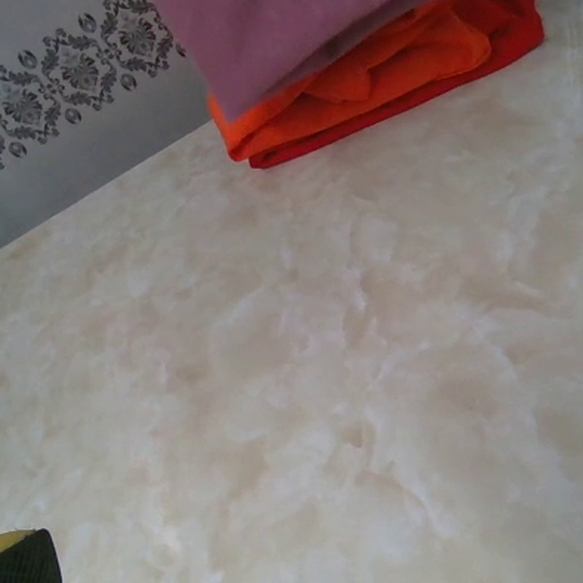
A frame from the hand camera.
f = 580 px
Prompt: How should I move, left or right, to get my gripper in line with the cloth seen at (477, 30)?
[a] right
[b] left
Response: a

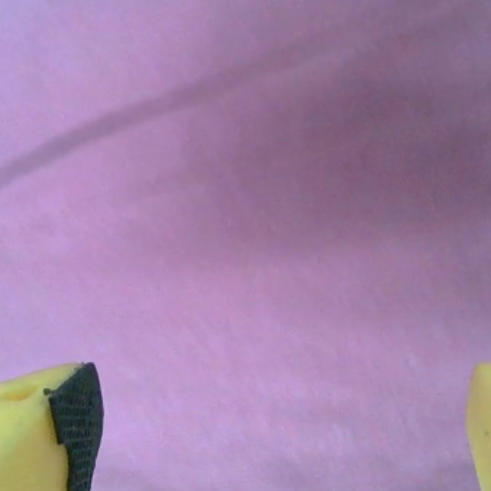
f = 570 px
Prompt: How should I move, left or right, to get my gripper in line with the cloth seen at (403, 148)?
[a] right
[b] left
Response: a

